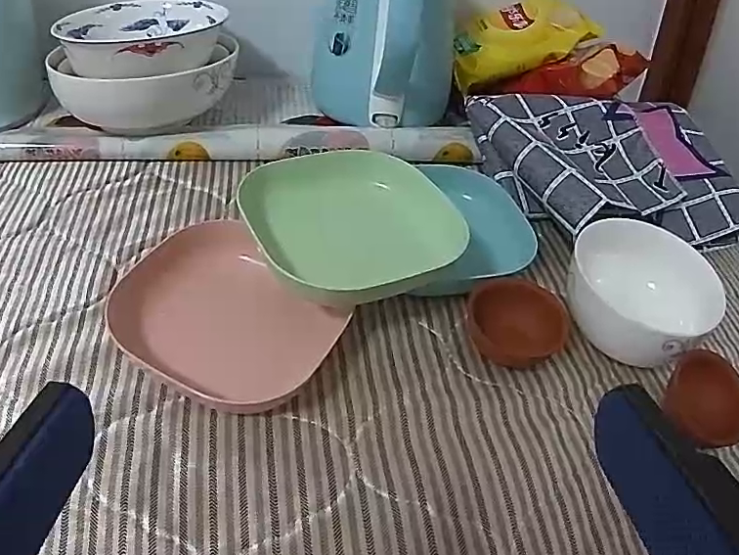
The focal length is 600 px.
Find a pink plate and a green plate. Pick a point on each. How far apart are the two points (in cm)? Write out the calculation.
Pink plate: at (224, 314), depth ~ 38.8 cm
Green plate: at (351, 226), depth ~ 42.6 cm
Difference in the image plane ~ 10.2 cm
Depth difference = 42.6 - 38.8 = 3.8 cm
Total distance = sqrt(difference in the image plane**2 + depth difference**2) = sqrt(10.2**2 + 3.8**2) = 10.9 cm
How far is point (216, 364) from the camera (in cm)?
35.7
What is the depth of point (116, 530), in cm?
26.4
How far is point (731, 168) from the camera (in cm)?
66.9
